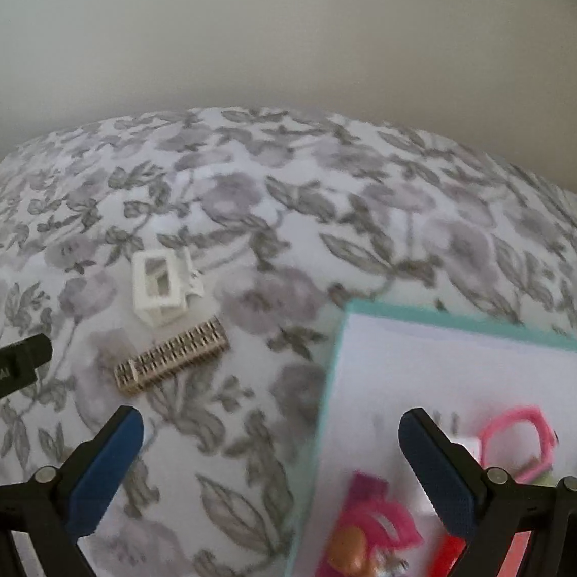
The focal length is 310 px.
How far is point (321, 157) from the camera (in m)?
0.292
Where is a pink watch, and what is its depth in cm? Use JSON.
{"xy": [516, 442], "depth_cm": 14.7}
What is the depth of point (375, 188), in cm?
26.3
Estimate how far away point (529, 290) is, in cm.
19.9
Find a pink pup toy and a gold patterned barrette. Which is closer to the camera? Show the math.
Pink pup toy: at (364, 554), depth ~ 10.1 cm
Gold patterned barrette: at (171, 361), depth ~ 18.9 cm
Compare the depths: 10.1 < 18.9
Closer to the camera: pink pup toy
